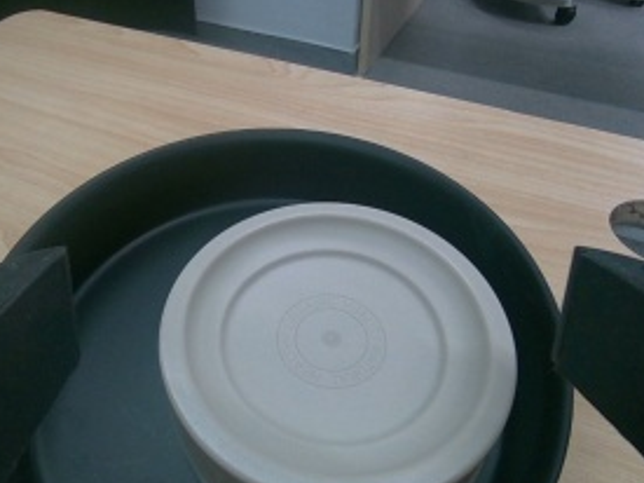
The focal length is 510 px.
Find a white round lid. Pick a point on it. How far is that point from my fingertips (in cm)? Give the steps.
Where the fingertips would meet: at (311, 259), depth ≈ 11.2 cm
White round lid: at (338, 355), depth ≈ 11.6 cm
Forward = object depth − fingertip depth = 11.6 − 11.2 = 0.4 cm
Right of the fingertips ≈ 0.7 cm
Down from the fingertips ≈ 2.2 cm
Distance = √(forward² + right² + down²) = √(0.4² + 0.7² + 2.2²) = 2.3 cm
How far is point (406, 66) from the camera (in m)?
1.571
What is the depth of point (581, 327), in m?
0.087
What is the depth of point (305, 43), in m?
1.549
